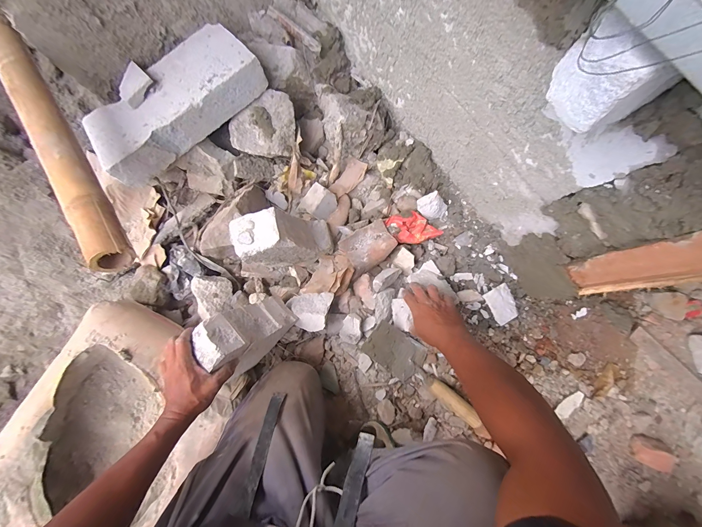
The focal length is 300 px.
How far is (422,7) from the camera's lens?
0.479 m

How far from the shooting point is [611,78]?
252 mm

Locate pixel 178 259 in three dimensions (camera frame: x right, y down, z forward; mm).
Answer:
(-430, -11, 742)

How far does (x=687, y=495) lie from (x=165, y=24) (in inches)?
56.35

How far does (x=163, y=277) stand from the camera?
0.732 metres

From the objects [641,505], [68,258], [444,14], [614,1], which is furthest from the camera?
[68,258]

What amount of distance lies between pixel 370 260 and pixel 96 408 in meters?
0.725

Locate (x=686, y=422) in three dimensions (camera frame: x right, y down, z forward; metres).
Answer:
(0.682, 0.322, 0.605)

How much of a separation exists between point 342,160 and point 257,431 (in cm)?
62.3

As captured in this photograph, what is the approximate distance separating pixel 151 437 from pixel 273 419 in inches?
6.89

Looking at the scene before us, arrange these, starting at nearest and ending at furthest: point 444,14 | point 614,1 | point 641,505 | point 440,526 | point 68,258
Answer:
point 614,1, point 440,526, point 444,14, point 641,505, point 68,258

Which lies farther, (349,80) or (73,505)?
(349,80)

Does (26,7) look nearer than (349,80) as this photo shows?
Yes

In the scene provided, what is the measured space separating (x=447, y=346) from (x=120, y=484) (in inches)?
19.05

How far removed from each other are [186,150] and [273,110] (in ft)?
0.727

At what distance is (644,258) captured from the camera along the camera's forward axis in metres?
0.392

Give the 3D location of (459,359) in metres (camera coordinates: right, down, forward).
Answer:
(0.163, 0.145, 0.448)

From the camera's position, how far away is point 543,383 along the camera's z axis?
2.077 feet

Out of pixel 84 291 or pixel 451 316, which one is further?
pixel 84 291

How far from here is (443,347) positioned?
500mm

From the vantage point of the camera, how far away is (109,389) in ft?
2.297

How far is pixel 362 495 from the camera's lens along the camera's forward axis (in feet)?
1.276

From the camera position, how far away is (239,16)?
2.378 feet
